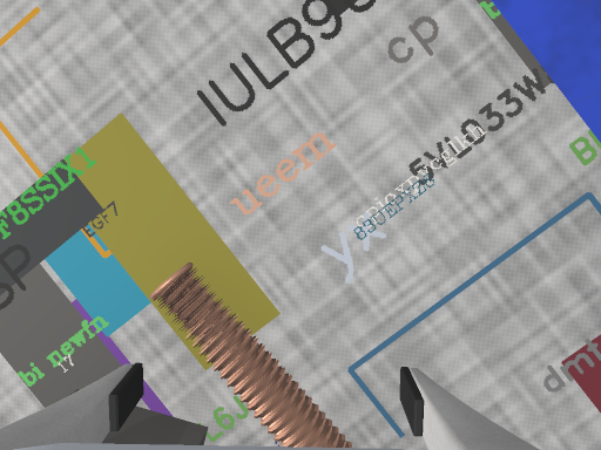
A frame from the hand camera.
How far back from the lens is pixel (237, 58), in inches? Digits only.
6.2
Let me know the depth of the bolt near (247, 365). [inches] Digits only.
5.8
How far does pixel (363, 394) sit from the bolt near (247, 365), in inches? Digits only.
1.6
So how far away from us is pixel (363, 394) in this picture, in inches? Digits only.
6.4
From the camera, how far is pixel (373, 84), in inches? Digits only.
6.1
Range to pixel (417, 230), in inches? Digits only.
6.2
